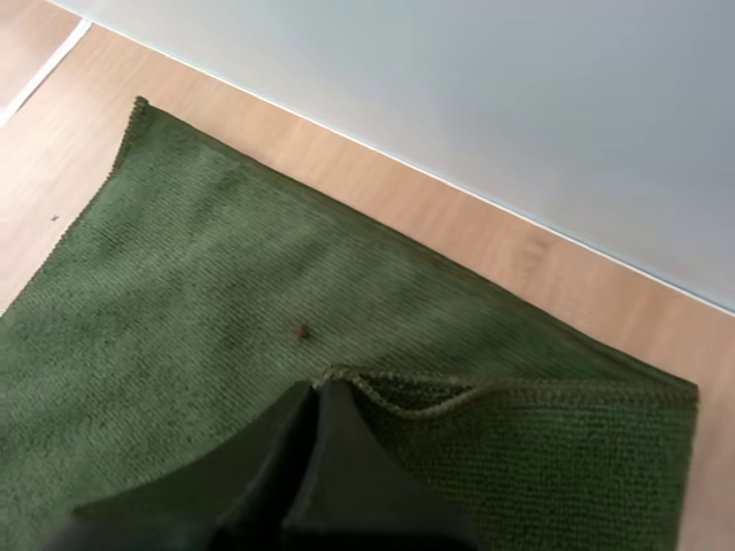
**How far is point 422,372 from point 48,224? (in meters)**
0.226 m

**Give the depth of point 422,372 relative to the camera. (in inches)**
6.4 in

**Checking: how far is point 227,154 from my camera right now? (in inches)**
8.9 in

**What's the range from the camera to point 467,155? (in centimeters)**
16.6 cm

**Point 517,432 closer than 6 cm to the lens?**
No

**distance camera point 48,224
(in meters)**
0.247 m

